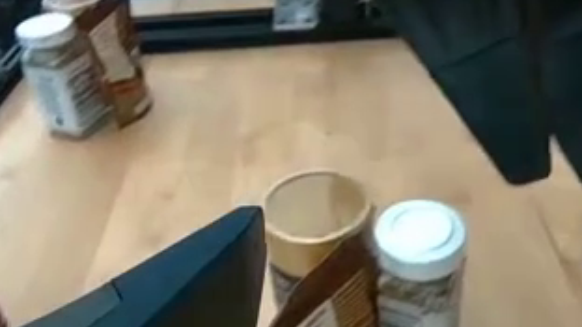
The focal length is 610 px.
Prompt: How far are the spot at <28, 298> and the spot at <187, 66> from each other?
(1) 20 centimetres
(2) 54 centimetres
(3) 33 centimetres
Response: 3

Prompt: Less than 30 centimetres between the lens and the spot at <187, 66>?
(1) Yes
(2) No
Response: 2

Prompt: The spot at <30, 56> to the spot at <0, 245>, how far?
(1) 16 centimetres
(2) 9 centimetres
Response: 1

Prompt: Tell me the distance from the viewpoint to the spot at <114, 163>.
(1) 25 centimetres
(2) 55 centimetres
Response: 2

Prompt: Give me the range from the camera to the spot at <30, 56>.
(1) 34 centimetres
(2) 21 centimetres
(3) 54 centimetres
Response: 3

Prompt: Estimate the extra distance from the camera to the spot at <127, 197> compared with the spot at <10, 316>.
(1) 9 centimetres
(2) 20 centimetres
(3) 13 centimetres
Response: 1

